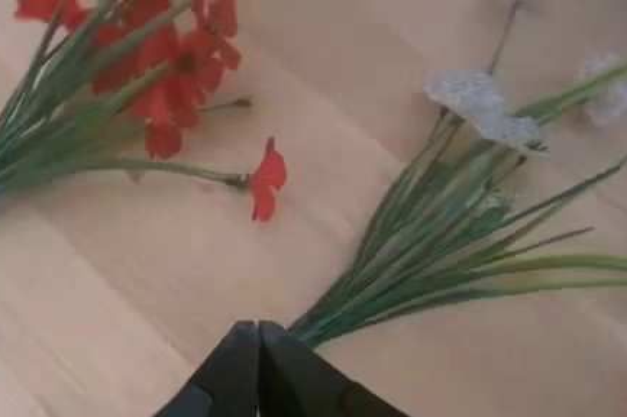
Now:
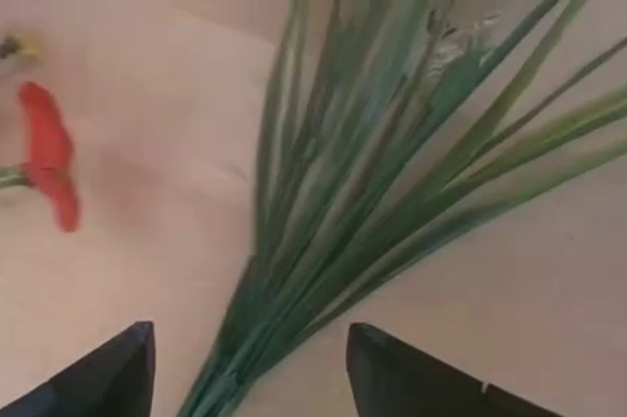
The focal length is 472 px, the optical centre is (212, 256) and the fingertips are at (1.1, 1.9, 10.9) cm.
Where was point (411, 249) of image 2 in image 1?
[434, 299]
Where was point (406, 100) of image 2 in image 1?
[460, 218]
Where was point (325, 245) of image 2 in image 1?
[387, 280]
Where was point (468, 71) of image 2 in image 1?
[497, 217]
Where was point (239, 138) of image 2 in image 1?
[355, 202]
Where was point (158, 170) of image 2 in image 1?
[300, 201]
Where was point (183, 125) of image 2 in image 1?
[325, 183]
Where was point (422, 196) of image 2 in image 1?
[451, 272]
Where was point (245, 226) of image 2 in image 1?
[344, 254]
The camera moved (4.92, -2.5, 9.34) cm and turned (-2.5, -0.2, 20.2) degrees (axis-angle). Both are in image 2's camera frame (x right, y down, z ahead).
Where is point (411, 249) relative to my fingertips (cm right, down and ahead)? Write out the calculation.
Match in image 1: (434, 299)
Lens distortion: small
With the camera's turn undone = (434, 299) rotated by (2.5, 0.2, -20.2) degrees = (434, 199)
Disparity in y = 199 - 249 = -50 px
Pixels from centre = 199 - 256 = -57 px
Depth = (focal length · move down - pixels from centre · move ahead) / disparity = (472 · (-2.5) - (-57) · 9.34) / (-50) = (-1180 - (-532.38)) / (-50) = -647.62 / (-50) = 13.0 cm
Right of the camera = (x - centre x) · depth / focal length = (411 - 212) · 13.0 / 472 = 5.5 cm
Down from the camera = (y - centre y) · depth / focal length = (249 - 256) · 13.0 / 472 = -0.2 cm
From the fingertips = (right, down, depth) - fingertips = (5.5, -0.2, 13.0) - (1.1, 1.9, 10.9) = (4.4, -2.1, 2.1) cm
Between the fingers? no
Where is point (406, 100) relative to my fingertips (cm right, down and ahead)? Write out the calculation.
Match in image 1: (460, 218)
Lens distortion: small, but the shift is too small to rely on once the turn is undone
Depth by eye ≈ 13.0 cm
Right of the camera = (x - centre x) · depth / focal length = (406 - 212) · 13.0 / 472 = 5.3 cm
Down from the camera = (y - centre y) · depth / focal length = (100 - 256) · 13.0 / 472 = -4.3 cm
From the fingertips = (right, down, depth) - fingertips = (5.3, -4.3, 13.0) - (1.1, 1.9, 10.9) = (4.2, -6.2, 2.1) cm
Between the fingers? no
